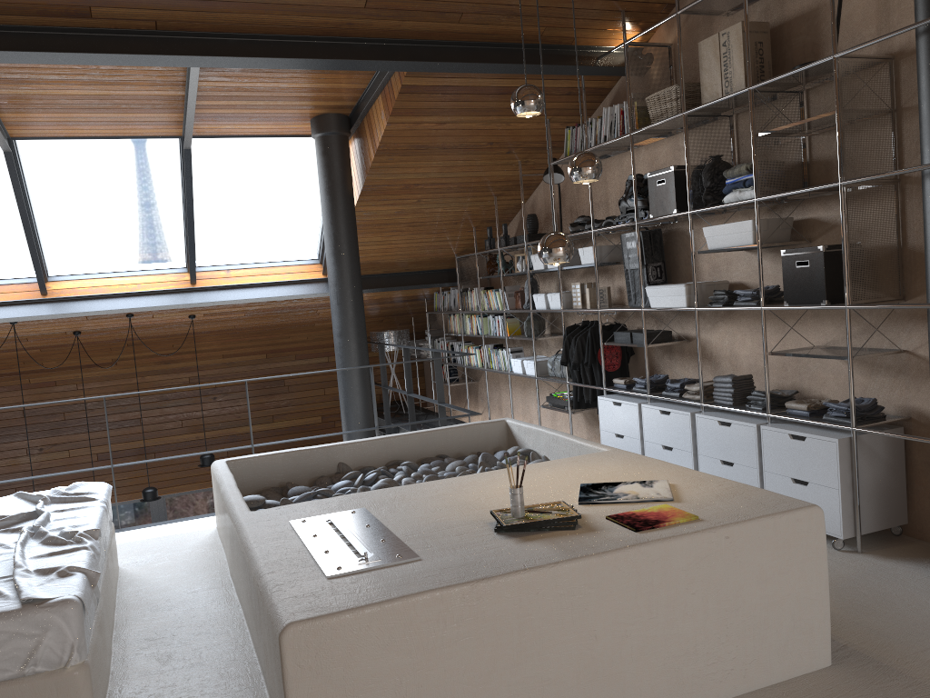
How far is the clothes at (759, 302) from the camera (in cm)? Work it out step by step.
Edges: (733, 303), (783, 299)
True size ≈ 28.4 cm
Size in pixels = √((783 − 733)² + (303 − 299)²) = 50 px
Focal length ≈ 810 px
Depth = focal length × true size ÷ size in pixels = 810 × 28.4 ÷ 50 = 460.1 cm
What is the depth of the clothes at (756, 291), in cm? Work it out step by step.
Edges: (735, 294), (780, 288)
True size ≈ 25.7 cm
Size in pixels = √((780 − 735)² + (294 − 288)²) = 45 px
Depth = focal length × true size ÷ size in pixels = 810 × 25.7 ÷ 45 = 462.6 cm
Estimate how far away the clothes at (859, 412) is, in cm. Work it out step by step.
Edges: (826, 413), (883, 409)
True size ≈ 28.2 cm
Size in pixels = √((883 − 826)² + (413 − 409)²) = 57 px
Depth = focal length × true size ÷ size in pixels = 810 × 28.2 ÷ 57 = 400.7 cm
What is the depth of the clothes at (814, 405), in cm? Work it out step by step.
Edges: (785, 402), (837, 402)
True size ≈ 27.4 cm
Size in pixels = 837 − 785 = 52 px
Depth = focal length × true size ÷ size in pixels = 810 × 27.4 ÷ 52 = 426.8 cm
